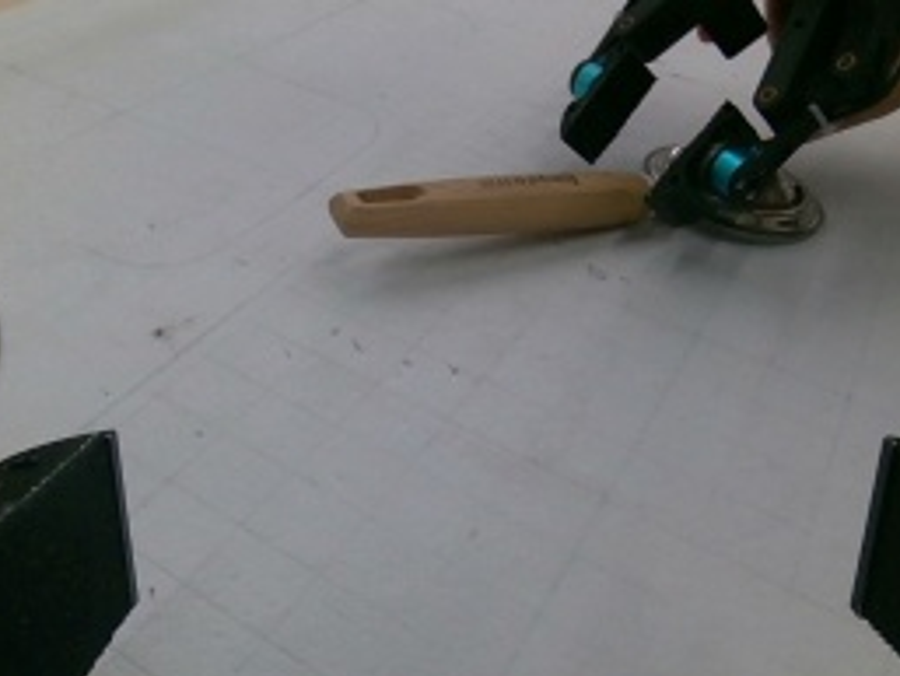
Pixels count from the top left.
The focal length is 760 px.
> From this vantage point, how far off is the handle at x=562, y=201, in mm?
262 mm
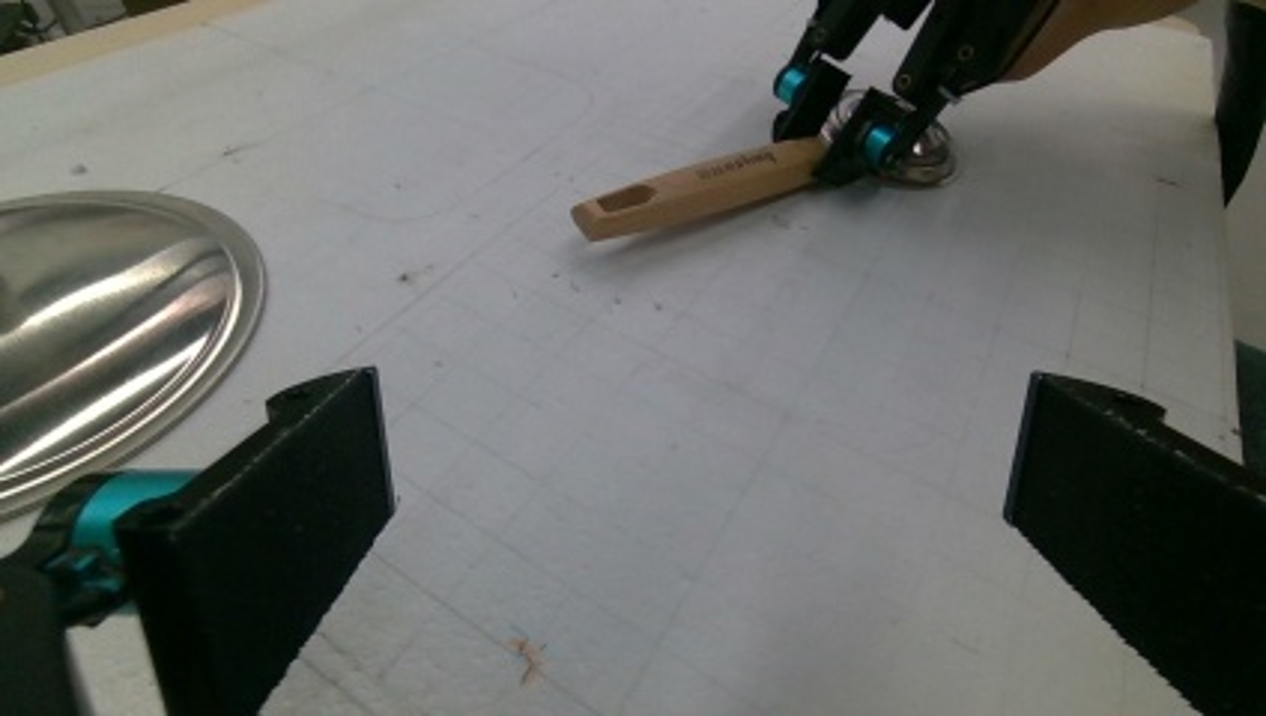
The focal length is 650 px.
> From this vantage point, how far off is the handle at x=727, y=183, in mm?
252 mm
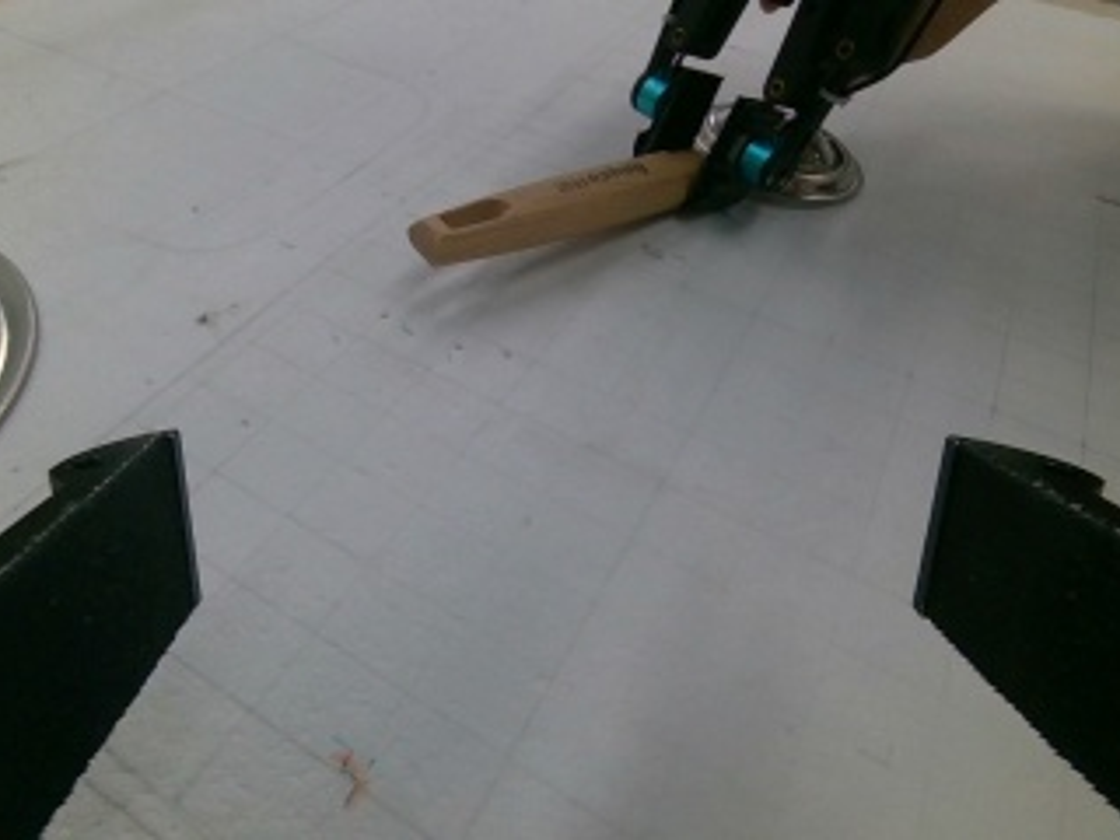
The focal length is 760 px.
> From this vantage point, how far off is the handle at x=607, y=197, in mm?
250 mm
